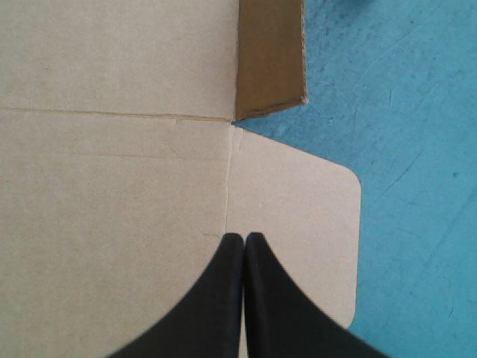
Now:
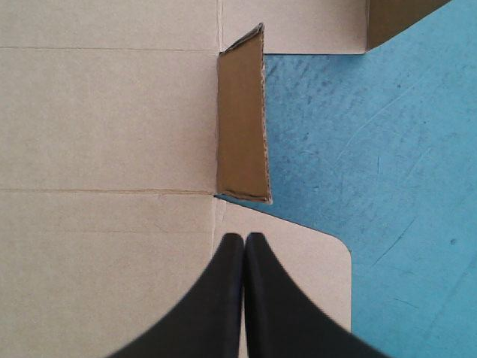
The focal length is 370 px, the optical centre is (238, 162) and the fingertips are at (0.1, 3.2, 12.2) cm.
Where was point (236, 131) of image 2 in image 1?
[264, 48]
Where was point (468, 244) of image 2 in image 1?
[469, 178]
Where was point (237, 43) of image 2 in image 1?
out of view
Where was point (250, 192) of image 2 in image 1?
[280, 101]
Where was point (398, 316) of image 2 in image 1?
[401, 245]
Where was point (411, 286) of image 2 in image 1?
[415, 217]
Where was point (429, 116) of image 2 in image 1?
[438, 53]
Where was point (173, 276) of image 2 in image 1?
[189, 202]
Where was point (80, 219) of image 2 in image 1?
[95, 142]
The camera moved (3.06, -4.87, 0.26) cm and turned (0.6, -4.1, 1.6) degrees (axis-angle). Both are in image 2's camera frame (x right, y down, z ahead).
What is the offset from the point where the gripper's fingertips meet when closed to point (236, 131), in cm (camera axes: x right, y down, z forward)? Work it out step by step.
In image 1: (264, 48)
Lens distortion: small
Without the rotation = (264, 48) rotated by (-0.6, 4.1, -1.6) degrees = (287, 50)
Shift in y = 50 - 131 = -81 px
Pixels from centre = 50 - 162 = -112 px
Depth = (focal length * move down - pixels from centre * move ahead) / shift = (370 * (-4.87) - (-112) * 0.26) / (-81) = (-1801.9 - (-29.12)) / (-81) = -1772.78 / (-81) = 21.9 cm
Right of the camera = (x - centre x) * depth / focal length = (236 - 238) * 21.9 / 370 = -0.1 cm
Down from the camera = (y - centre y) * depth / focal length = (131 - 162) * 21.9 / 370 = -1.8 cm
Offset = (right, down, depth) - fingertips = (-0.1, -1.8, 21.9) - (0.1, 3.2, 12.2) = (-0.2, -5.0, 9.7) cm
Between the fingers? no
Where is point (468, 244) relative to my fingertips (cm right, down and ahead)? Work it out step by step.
In image 1: (469, 178)
Lens distortion: small
Without the rotation = (469, 178) rotated by (-0.6, 4.1, -1.6) degrees = (508, 176)
Shift in y = 176 - 244 = -68 px
Pixels from centre = 176 - 162 = 14 px
Depth = (focal length * move down - pixels from centre * move ahead) / shift = (370 * (-4.87) - 14 * 0.26) / (-68) = (-1801.9 - 3.64) / (-68) = -1805.54 / (-68) = 26.6 cm
Right of the camera ~ 16.4 cm
Down from the camera ~ 5.8 cm
Offset = (right, down, depth) - fingertips = (16.4, 5.8, 26.6) - (0.1, 3.2, 12.2) = (16.3, 2.6, 14.4) cm
Between the fingers? no
